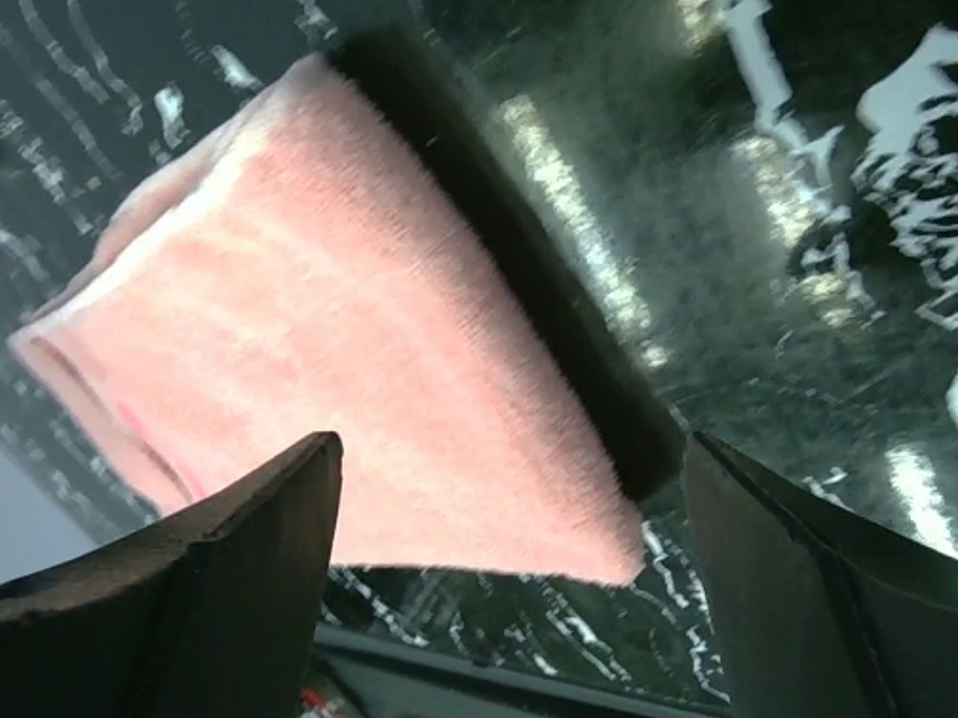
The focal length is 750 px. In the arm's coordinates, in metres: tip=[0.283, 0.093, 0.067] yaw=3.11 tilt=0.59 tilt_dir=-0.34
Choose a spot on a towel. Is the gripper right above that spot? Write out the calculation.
Towel: pixel (289, 285)
Going straight down, the gripper lands at: (635, 306)
Gap right in the image: about -0.101 m
Gap up in the image: about -0.015 m, after correcting for the viewing angle (in raw pixels, the point is above the landing spot)
Image right, in the arm's axes = (cos(yaw), sin(yaw)) = (cos(3.11), sin(3.11)) = (-1.000, 0.032)
Image up, in the arm's axes = (-sin(yaw), cos(yaw)) = (-0.032, -1.000)
Move = gap right * image right + gap up * image up = -0.101 * (-1.000, 0.032) + (-0.015) * (-0.032, -1.000) = (0.101, 0.012) m
New position = tip + move = (0.283, 0.093) + (0.101, 0.012) = (0.384, 0.105) m
Length of the move = sqrt(0.101^2 + 0.012^2) = 0.102 m
Lined up (within 0.02 m)? 0.102 >= 0.02, so no
